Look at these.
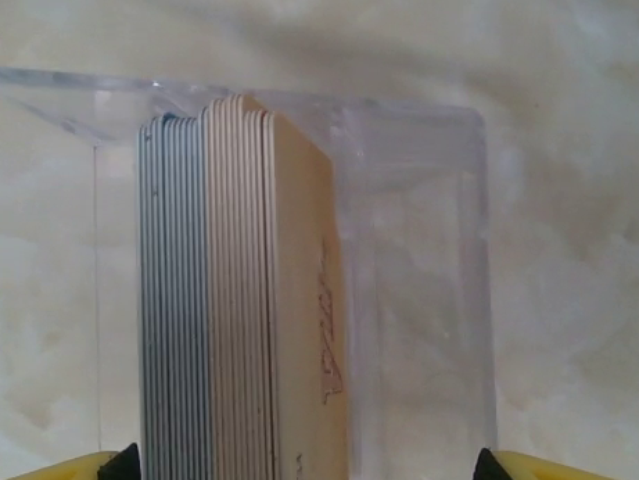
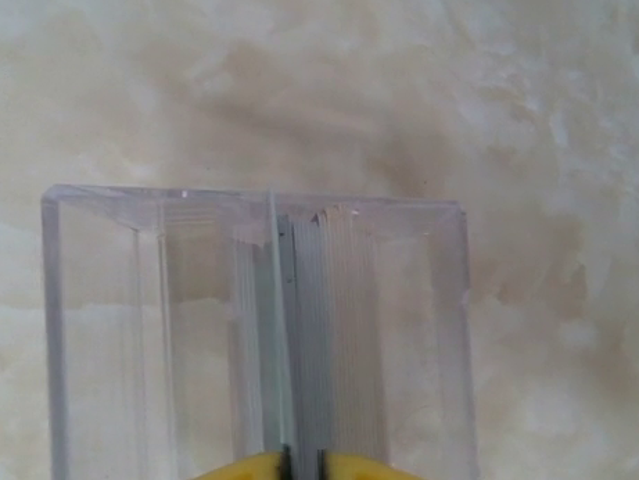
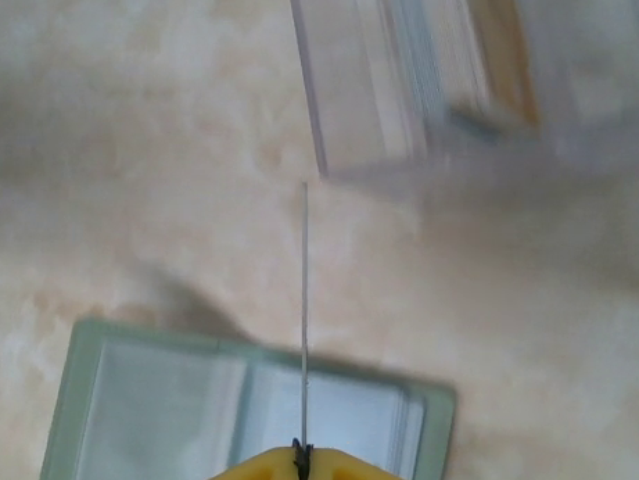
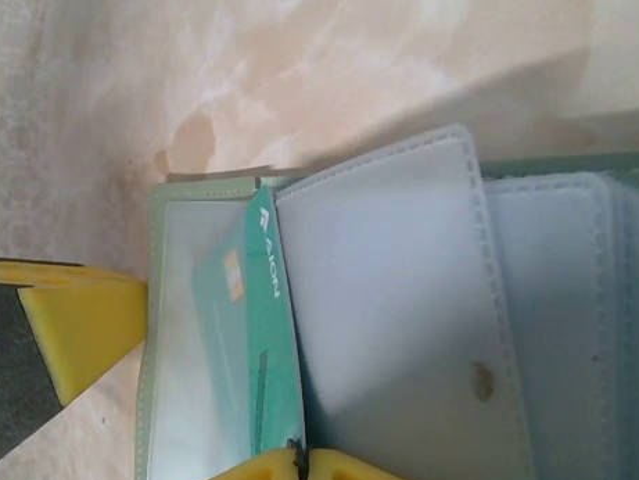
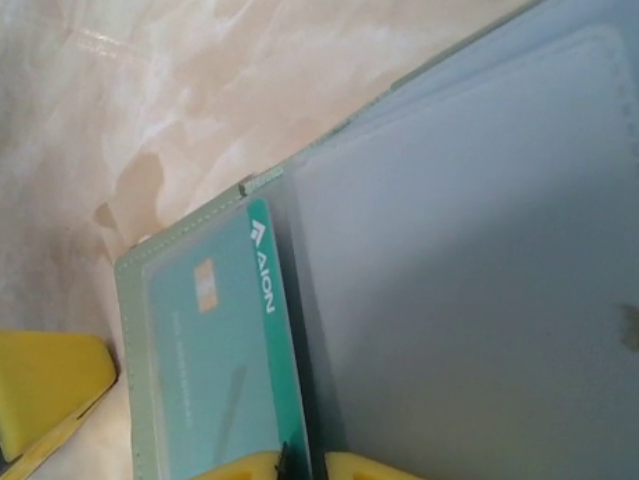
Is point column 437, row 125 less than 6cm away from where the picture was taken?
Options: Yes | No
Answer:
No
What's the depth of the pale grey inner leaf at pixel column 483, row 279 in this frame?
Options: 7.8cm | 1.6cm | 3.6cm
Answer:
7.8cm
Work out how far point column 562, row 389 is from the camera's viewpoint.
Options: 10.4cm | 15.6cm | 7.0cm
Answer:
7.0cm
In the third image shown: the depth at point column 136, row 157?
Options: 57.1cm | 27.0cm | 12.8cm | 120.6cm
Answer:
27.0cm
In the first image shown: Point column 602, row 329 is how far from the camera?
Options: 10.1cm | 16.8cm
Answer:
16.8cm
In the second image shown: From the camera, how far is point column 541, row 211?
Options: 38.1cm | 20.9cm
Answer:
20.9cm
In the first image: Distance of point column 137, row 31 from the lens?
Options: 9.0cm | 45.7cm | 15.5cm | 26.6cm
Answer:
15.5cm
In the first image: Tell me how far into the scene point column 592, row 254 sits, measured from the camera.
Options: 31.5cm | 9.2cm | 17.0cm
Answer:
17.0cm
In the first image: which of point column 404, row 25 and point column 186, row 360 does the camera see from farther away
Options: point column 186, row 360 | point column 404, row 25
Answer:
point column 404, row 25
